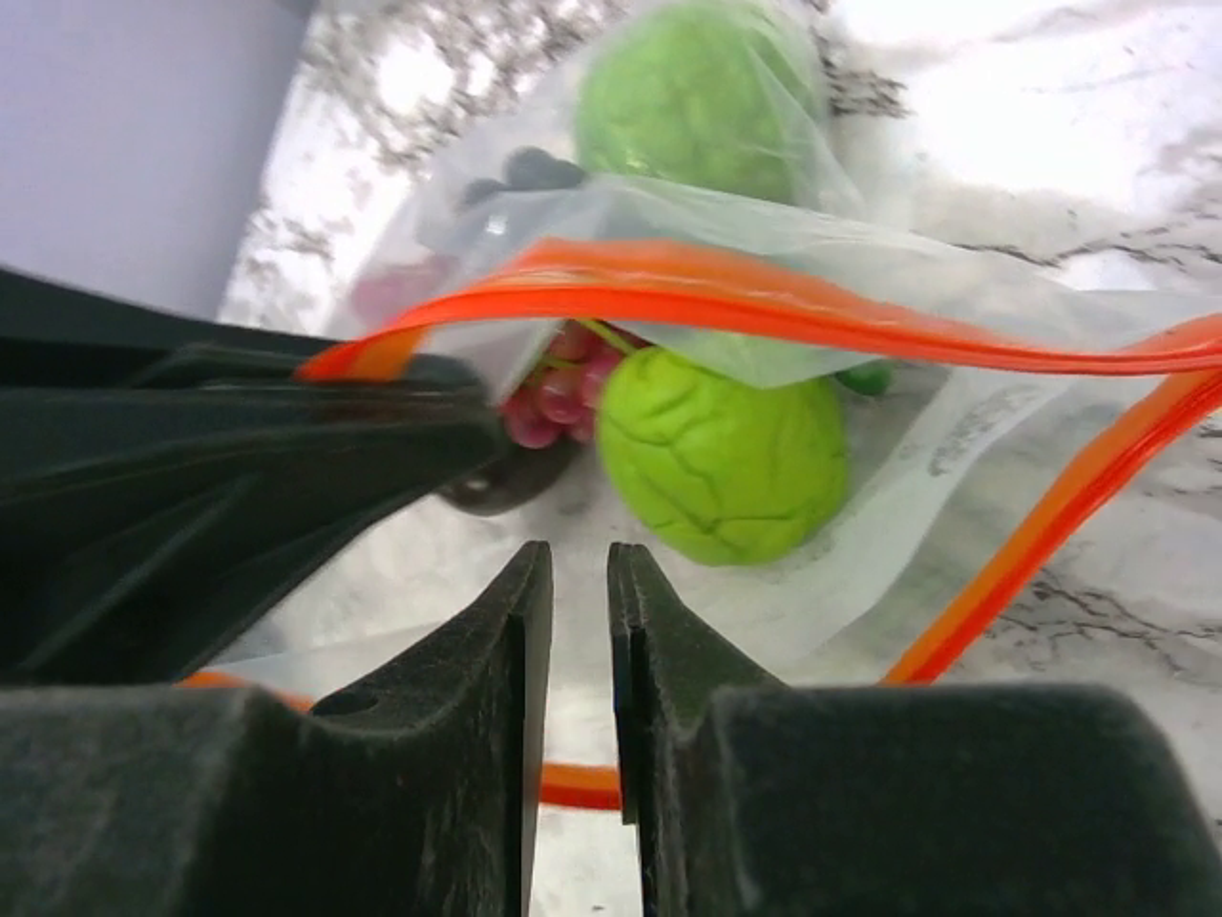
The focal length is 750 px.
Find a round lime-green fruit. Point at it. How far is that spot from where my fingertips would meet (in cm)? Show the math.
Where the fingertips would meet: pixel (580, 554), depth ~ 14.9 cm
Round lime-green fruit: pixel (728, 467), depth ~ 19.7 cm
Ahead = object depth - fingertip depth = 19.7 - 14.9 = 4.8 cm
Right of the fingertips ~ 3.7 cm
Down from the fingertips ~ -1.7 cm
Distance = sqrt(ahead**2 + right**2 + down**2) = sqrt(4.8**2 + 3.7**2 + (-1.7)**2) = 6.3 cm
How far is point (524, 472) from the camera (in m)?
0.289
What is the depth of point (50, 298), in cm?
10.1
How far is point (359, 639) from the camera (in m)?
0.411
